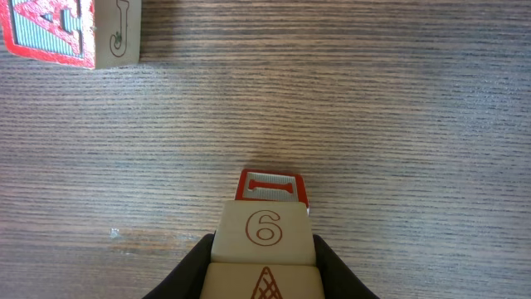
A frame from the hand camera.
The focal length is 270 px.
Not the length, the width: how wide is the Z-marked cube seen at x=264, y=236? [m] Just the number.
0.030
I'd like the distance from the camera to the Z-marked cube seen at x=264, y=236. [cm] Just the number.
8.4
